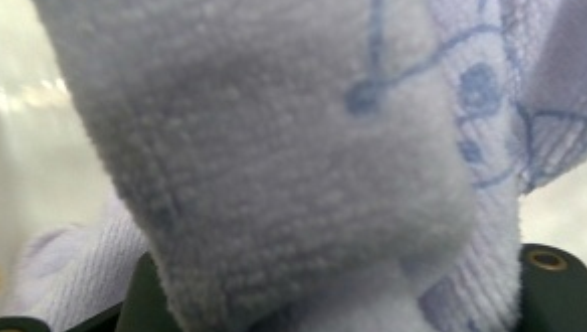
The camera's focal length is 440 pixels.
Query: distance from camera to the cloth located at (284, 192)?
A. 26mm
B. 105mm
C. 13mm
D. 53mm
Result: D
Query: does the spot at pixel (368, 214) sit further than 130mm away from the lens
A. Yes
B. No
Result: B
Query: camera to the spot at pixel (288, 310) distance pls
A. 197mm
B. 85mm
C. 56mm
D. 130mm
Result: C
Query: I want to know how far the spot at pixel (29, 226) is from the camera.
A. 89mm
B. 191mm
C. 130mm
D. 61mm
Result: C
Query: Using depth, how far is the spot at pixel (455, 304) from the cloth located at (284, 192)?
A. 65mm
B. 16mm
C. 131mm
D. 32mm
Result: D
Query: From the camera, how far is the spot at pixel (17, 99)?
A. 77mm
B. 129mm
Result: B
